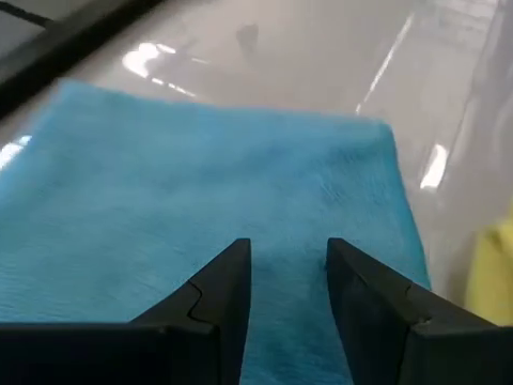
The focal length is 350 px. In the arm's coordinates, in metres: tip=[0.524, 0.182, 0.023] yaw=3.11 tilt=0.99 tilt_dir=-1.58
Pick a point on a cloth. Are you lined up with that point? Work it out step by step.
Cloth: at (184, 183)
Spot straight below the gripper: (291, 271)
Offset right in the picture ~ -0.041 m
Offset up in the picture ~ 0.037 m
Picture right, in the arm's axes = (cos(yaw), sin(yaw)) = (cos(3.11), sin(3.11)) = (-1.000, 0.032)
Picture up, in the arm's axes = (-sin(yaw), cos(yaw)) = (-0.032, -1.000)
Move = offset right * picture right + offset up * picture up = -0.041 * (-1.000, 0.032) + 0.037 * (-0.032, -1.000) = (0.040, -0.038) m
Target = tip + move = (0.524, 0.182) + (0.040, -0.038) = (0.564, 0.144) m
Length of the move = sqrt(0.040**2 + (-0.038)**2) = 0.055 m
Lined up (within 0.02 m)? 0.055 >= 0.02, so no
